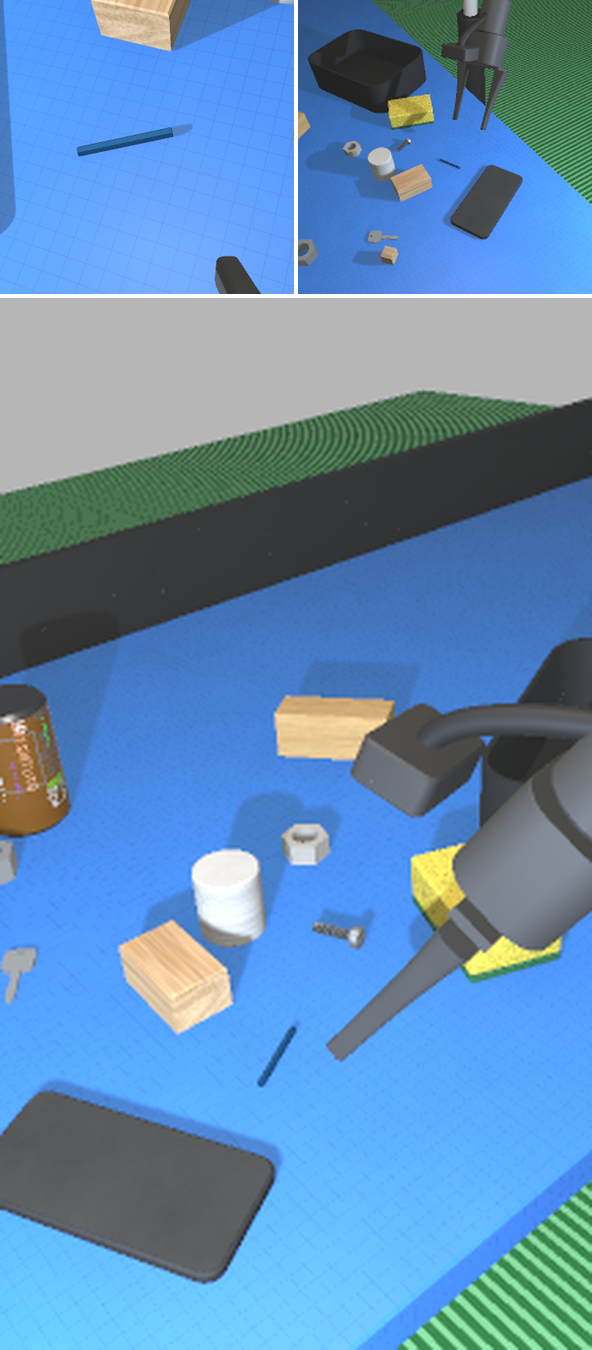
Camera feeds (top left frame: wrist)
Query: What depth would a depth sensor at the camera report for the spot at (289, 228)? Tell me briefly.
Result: The depth is 19.3 cm.
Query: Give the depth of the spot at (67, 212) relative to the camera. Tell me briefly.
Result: Somewhere near 20.4 cm.
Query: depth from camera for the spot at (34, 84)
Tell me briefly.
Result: That's 23.2 cm.
